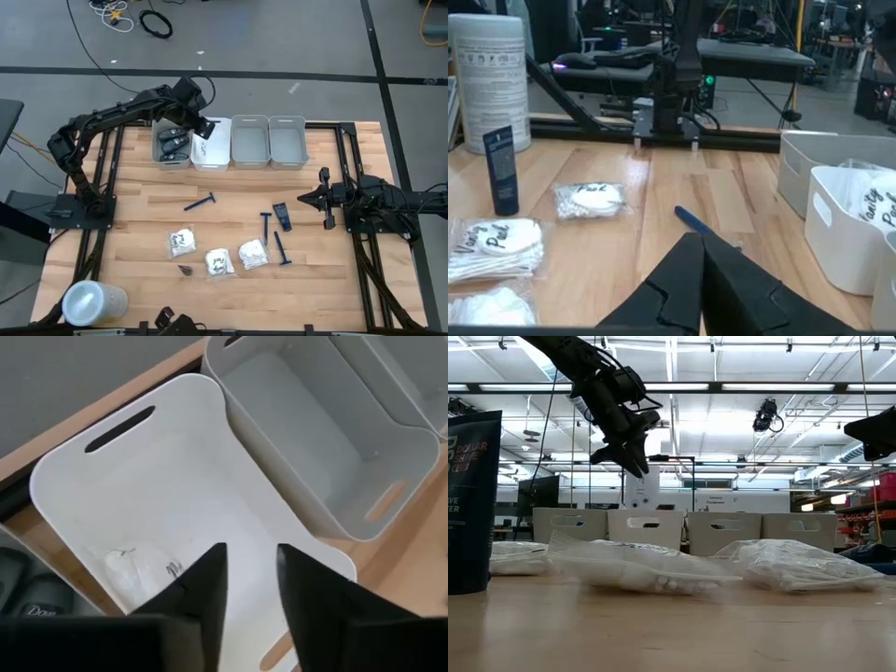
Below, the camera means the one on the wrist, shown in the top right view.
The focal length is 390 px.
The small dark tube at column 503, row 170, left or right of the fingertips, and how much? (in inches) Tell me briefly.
Best guess: 7.8 inches left.

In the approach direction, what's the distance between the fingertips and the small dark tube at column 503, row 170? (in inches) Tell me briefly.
That'd be 12.7 inches.

